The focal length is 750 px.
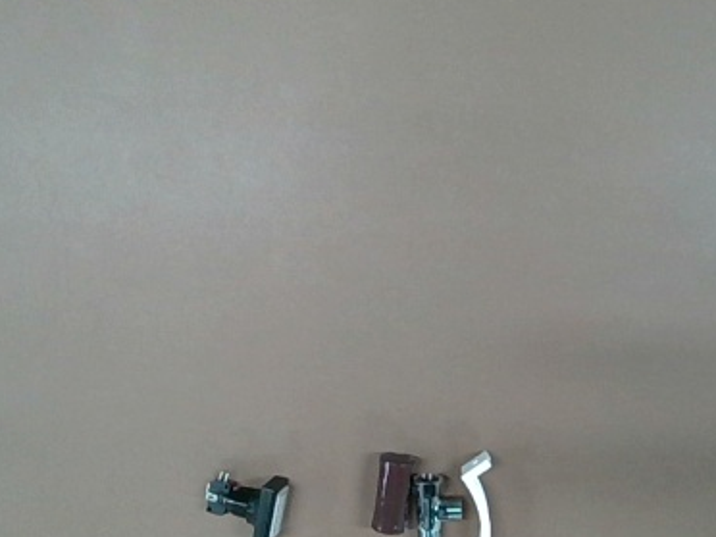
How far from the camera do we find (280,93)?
1.962 feet

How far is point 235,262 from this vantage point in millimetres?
607

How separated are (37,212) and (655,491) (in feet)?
1.812

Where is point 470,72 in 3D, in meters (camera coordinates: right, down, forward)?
(0.087, -0.149, 0.587)

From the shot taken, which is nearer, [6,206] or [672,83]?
[672,83]

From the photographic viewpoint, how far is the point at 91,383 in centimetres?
62.0

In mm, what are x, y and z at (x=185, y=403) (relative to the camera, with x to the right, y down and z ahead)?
(-142, 112, 615)

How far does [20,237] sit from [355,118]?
286mm

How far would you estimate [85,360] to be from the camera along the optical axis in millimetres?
619

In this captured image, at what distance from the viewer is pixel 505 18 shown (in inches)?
22.99

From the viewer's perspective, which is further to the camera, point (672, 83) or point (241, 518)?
point (241, 518)

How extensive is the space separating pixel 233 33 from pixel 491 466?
39.9cm

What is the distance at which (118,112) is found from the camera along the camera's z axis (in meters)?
0.607

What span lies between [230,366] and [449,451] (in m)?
0.193

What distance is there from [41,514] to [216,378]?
0.643 feet

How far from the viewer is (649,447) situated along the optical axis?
1.936 ft

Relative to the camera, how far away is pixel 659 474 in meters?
0.590

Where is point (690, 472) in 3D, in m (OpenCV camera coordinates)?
(0.275, 0.168, 0.589)

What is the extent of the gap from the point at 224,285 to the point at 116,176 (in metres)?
0.120

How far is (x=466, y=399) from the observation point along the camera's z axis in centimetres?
59.9
